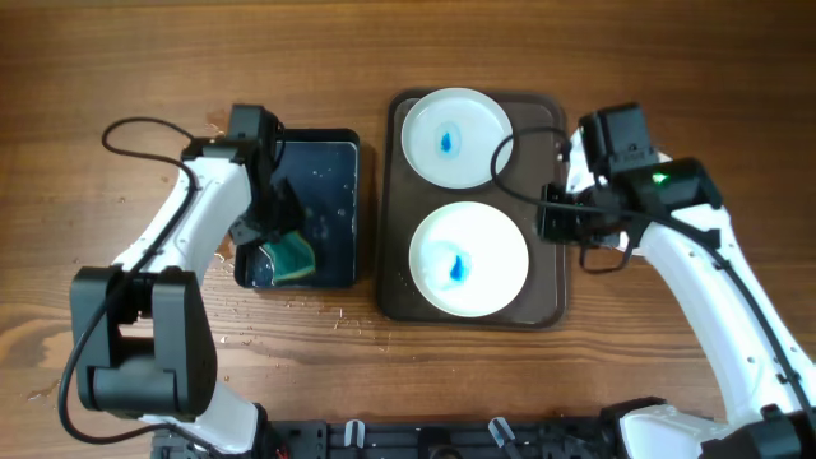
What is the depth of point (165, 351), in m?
0.447
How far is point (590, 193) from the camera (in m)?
0.648
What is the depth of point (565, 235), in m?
0.685
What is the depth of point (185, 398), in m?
0.454
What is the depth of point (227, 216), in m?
0.579
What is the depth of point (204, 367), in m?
0.481
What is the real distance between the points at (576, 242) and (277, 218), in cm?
38.5
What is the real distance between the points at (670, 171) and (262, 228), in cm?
50.0
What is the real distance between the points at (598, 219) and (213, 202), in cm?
39.5
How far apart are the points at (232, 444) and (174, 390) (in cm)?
21.2
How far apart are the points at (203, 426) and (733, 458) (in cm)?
45.0
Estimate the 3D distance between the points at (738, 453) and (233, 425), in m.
0.480
